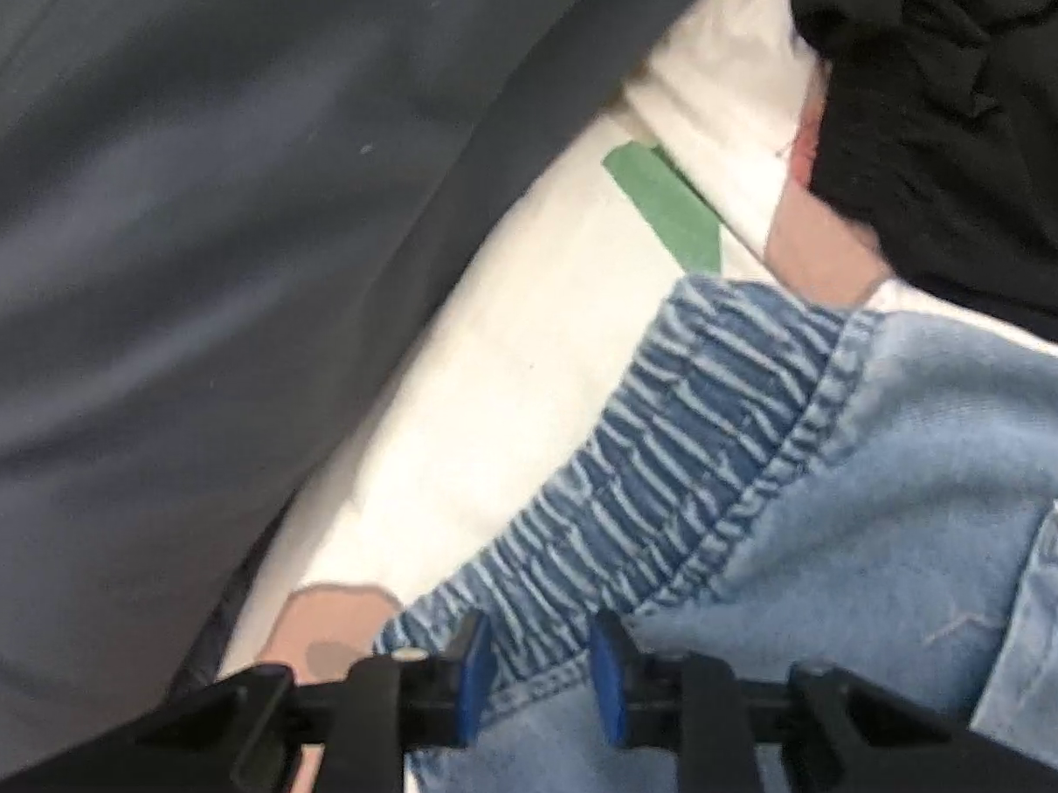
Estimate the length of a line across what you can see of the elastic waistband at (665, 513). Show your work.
Physical size: about 4.5 cm
Edge pixels: (584, 444), (723, 562)
Size in pixels = sqrt((723 - 584)^2 + (562 - 444)^2) = 182 px
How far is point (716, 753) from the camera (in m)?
0.07
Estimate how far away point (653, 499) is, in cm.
14.9
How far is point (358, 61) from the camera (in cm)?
13.8
